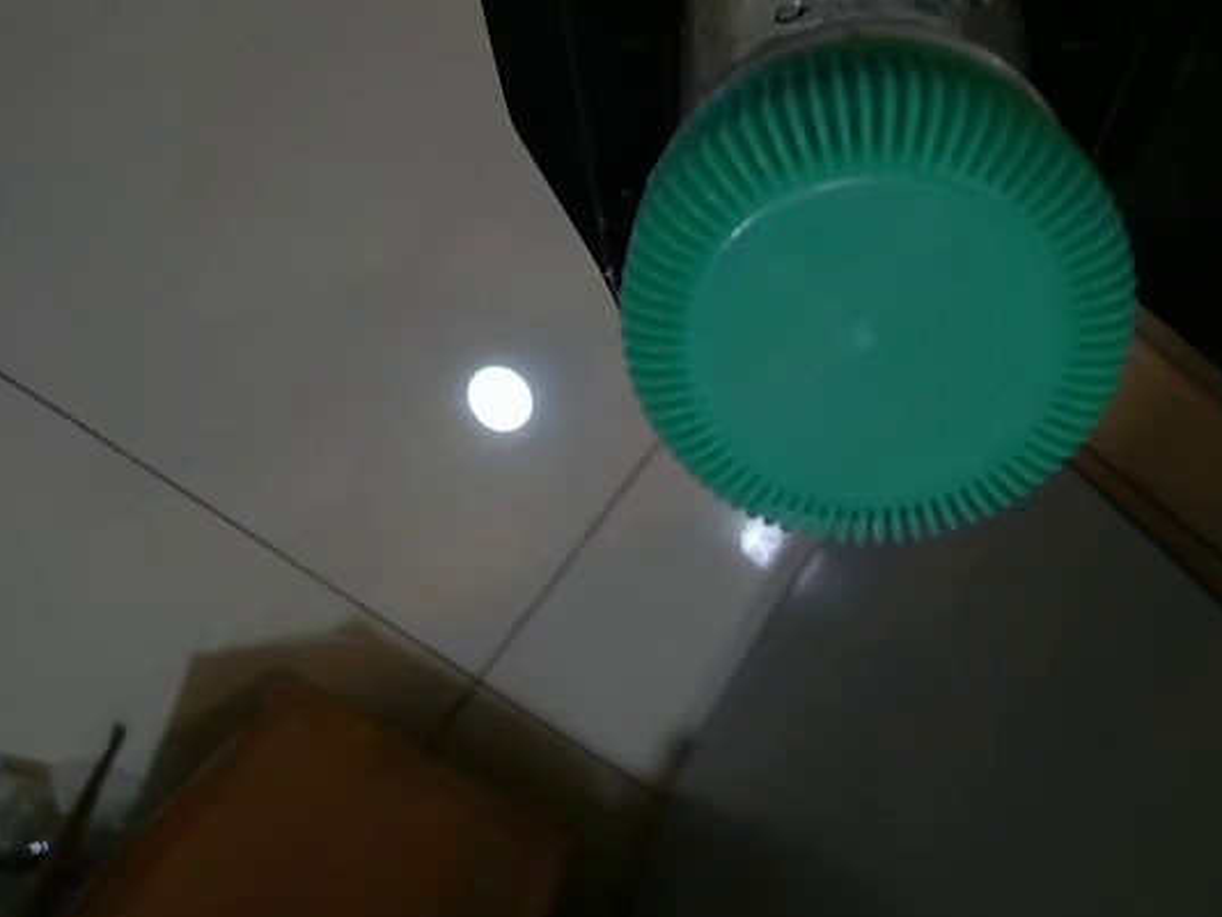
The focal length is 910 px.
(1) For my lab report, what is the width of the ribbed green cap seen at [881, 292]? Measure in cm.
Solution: 3.4 centimetres.
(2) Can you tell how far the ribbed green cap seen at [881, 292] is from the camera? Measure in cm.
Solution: 5.9 centimetres.
